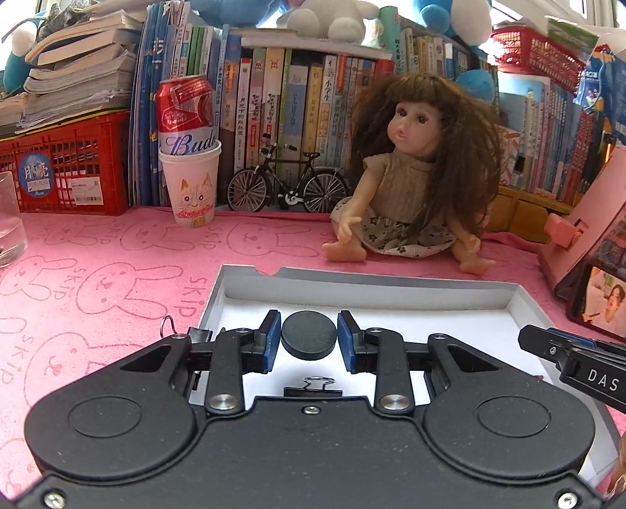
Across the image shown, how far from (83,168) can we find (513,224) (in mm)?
710

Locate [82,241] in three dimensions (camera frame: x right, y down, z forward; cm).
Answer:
(-28.7, -0.7, 28.3)

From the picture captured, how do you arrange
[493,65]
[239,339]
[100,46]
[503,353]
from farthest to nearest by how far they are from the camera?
[493,65] → [100,46] → [503,353] → [239,339]

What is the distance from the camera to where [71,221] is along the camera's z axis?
0.320 metres

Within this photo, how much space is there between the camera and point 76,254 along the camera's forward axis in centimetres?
25.9

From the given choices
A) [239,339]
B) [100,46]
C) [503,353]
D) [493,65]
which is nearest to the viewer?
[239,339]

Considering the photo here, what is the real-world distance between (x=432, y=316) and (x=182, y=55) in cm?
42.6

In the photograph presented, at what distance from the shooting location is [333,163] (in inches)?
16.36

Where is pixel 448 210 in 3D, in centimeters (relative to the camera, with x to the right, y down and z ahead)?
(16.2, -4.3, 31.8)

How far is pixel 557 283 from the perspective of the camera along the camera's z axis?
0.945 feet

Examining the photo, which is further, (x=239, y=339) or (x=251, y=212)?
(x=251, y=212)

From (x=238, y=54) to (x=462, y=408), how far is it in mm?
424

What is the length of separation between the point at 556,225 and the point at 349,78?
361mm

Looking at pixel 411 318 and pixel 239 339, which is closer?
pixel 239 339

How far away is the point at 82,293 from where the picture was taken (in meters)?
0.211

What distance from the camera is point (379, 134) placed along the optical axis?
33.3cm

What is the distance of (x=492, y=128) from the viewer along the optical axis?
266mm

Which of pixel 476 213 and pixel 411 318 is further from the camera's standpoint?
pixel 476 213

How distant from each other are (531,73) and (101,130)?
72.4cm

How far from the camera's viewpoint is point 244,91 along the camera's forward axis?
0.353 meters

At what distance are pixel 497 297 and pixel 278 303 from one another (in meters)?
0.226

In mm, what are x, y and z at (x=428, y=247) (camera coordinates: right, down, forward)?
(145, 1, 341)

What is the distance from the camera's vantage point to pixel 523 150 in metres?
0.392
